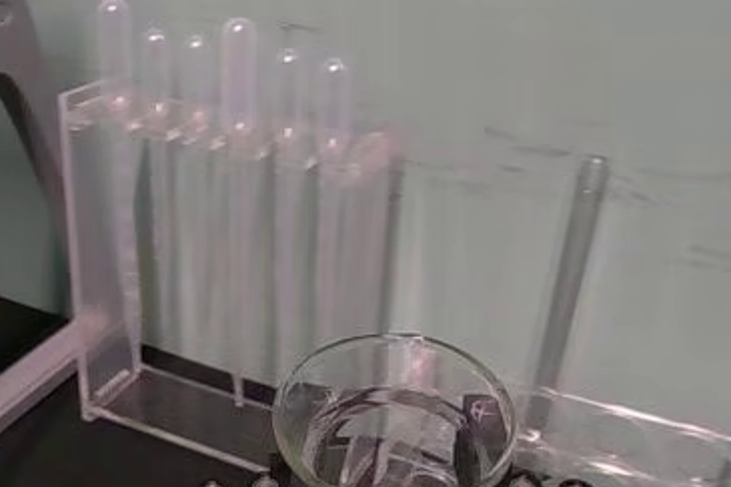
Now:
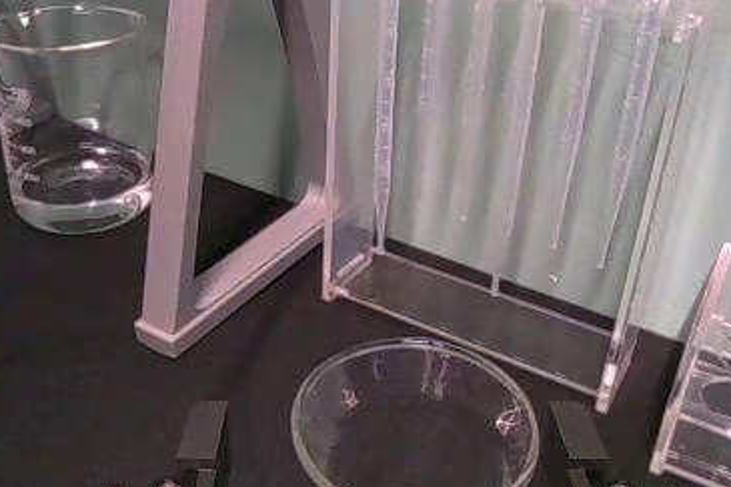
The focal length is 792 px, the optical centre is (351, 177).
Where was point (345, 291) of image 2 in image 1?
[105, 411]
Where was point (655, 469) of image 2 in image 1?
out of view
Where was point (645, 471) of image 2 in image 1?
out of view
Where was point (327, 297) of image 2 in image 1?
[87, 418]
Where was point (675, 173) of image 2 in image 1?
[391, 284]
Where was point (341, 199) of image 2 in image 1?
[94, 324]
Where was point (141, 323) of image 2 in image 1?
out of view
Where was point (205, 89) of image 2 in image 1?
out of view
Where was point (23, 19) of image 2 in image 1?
out of view
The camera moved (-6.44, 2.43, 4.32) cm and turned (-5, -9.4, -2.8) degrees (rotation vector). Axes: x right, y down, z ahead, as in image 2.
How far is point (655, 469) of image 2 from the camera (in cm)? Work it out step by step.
Same point in image 1: out of view, so can't triangulate
Depth ≈ 32.0 cm
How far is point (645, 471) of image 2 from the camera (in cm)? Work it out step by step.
Same point in image 1: out of view, so can't triangulate
Depth ≈ 32.2 cm
